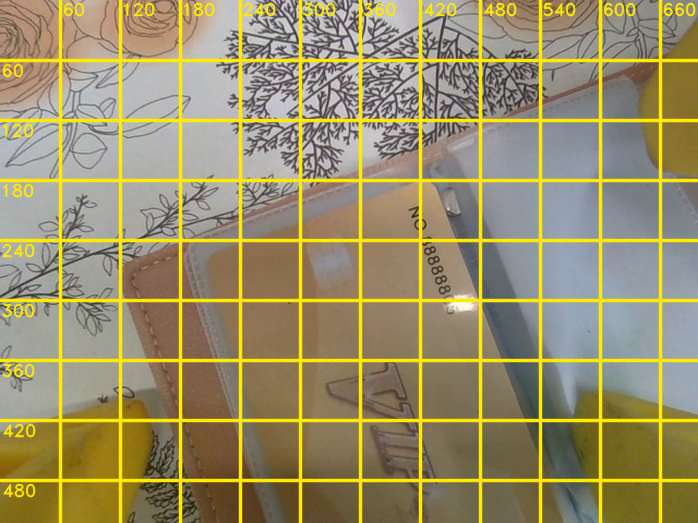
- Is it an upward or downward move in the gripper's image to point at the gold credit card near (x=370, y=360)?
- That's a move up.
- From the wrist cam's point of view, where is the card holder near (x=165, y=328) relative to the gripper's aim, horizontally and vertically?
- The offset is 1.8 inches left and 0.6 inches up.
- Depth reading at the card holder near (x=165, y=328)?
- The camera is 3.9 inches from the card holder near (x=165, y=328).
